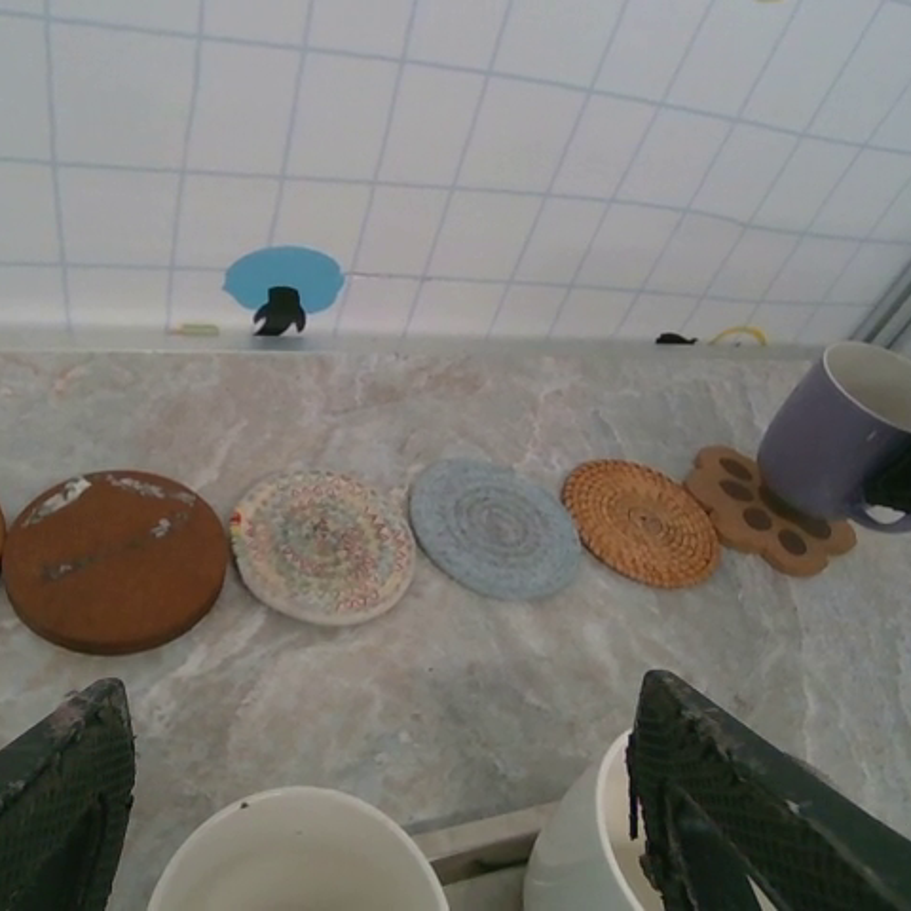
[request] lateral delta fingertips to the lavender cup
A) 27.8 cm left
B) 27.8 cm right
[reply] B
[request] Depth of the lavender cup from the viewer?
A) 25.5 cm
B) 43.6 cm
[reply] B
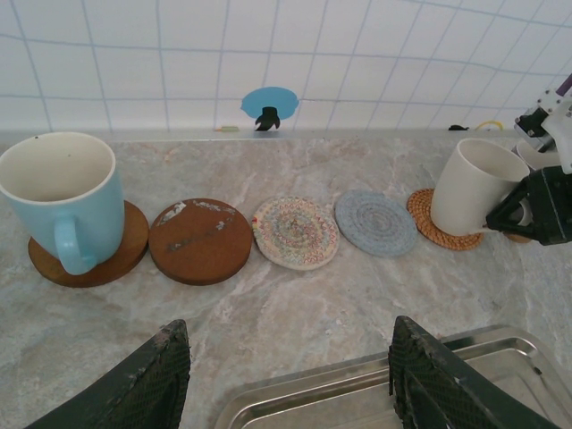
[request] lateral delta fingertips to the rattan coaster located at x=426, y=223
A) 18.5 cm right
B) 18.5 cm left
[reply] A
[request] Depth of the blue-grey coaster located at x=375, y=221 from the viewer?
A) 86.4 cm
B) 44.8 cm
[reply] B
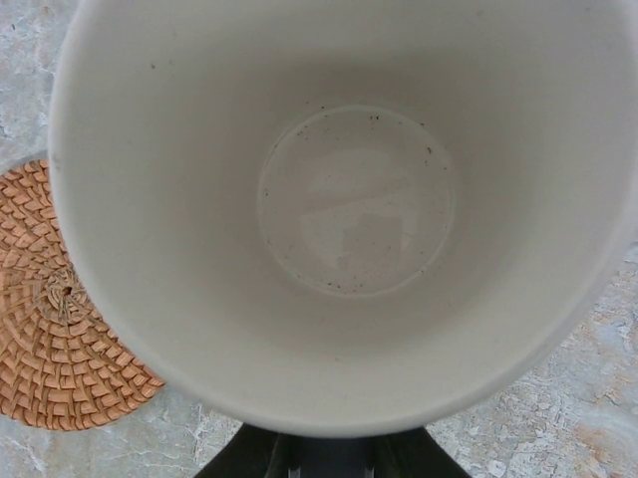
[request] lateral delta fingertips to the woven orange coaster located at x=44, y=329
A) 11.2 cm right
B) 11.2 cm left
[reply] B
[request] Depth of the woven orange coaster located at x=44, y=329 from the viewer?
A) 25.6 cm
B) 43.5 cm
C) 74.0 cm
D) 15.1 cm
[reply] D
